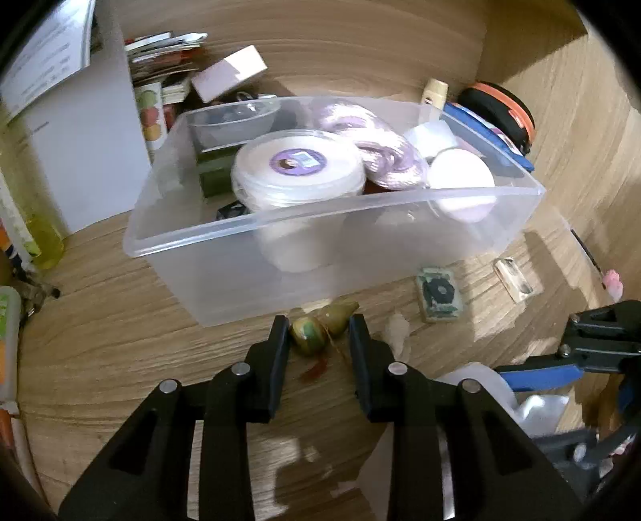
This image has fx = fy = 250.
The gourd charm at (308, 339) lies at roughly 11.3 centimetres from the camera.
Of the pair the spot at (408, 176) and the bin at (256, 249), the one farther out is the spot at (408, 176).
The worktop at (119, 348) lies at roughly 10.6 centimetres from the camera.
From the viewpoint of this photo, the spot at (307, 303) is 14.0 centimetres away.
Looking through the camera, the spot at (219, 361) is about 11.4 centimetres away.
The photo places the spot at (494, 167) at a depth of 16.5 centimetres.
